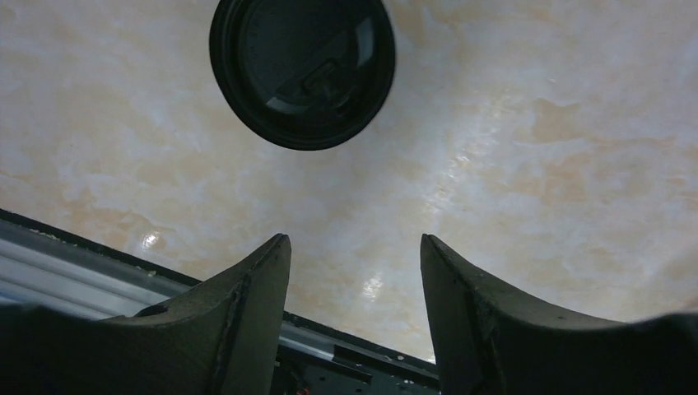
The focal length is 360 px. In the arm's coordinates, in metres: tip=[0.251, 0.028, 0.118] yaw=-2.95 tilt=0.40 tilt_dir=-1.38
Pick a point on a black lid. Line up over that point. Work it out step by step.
Black lid: at (304, 51)
Where the gripper would land: (355, 157)
Offset right in the image ≈ -0.028 m
Offset up in the image ≈ 0.069 m
Image right, in the arm's axes = (cos(yaw), sin(yaw)) = (cos(-2.95), sin(-2.95)) = (-0.982, -0.190)
Image up, in the arm's axes = (-sin(yaw), cos(yaw)) = (0.190, -0.982)
Move = offset right × image right + offset up × image up = -0.028 × (-0.982, -0.190) + 0.069 × (0.190, -0.982) = (0.041, -0.062) m
Target = tip + move = (0.251, 0.028) + (0.041, -0.062) = (0.292, -0.034) m
Distance to move = √(0.041² + (-0.062)²) = 0.074 m
Lined up before the move (within 0.02 m)? 0.074 ≥ 0.02, so no
